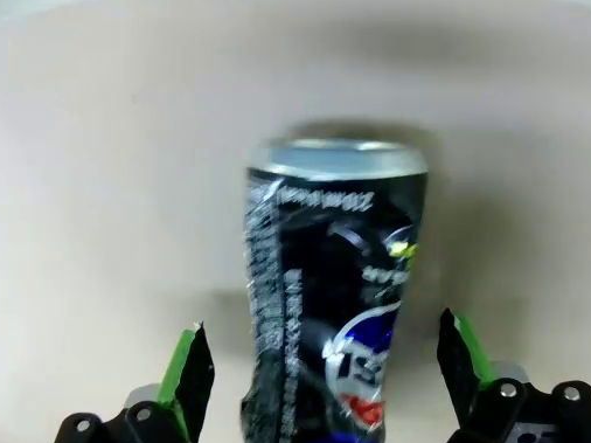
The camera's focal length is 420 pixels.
how about the black can near x=331, y=293, is it farther than 6 inches from the camera
No.
How far off is the point at x=289, y=147 from whoever took this picture? In inches, please.
4.3 inches.
Please tell me the depth of the point at x=290, y=1 as seen from the camera. In inches, please.
5.3 inches.
What's the distance to the point at x=230, y=56 from the camera position? In inches, please.
5.7 inches.
When you look at this photo, can you tell me which of the two, the point at x=296, y=39 or the point at x=111, y=150, is positioned farther away from the camera that took it?
The point at x=111, y=150.
